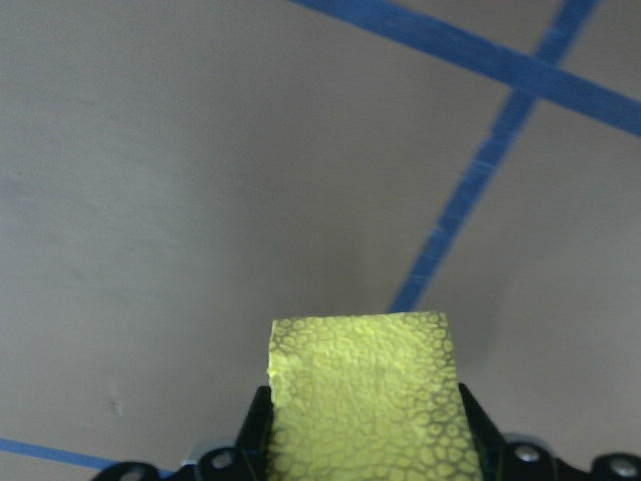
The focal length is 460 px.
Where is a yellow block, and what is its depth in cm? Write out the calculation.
Position in the image: (368, 406)
Endpoints: (274, 397), (459, 396)
Size in the image = √((459 - 274)² + (397 - 396)²) = 185 px
Real size ≈ 5.3 cm
Distance = focal length · real size / size in the image = 460 · 5.3 / 185 = 13.2 cm
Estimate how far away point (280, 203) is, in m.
0.17
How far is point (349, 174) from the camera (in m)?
0.16
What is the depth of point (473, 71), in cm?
14.7
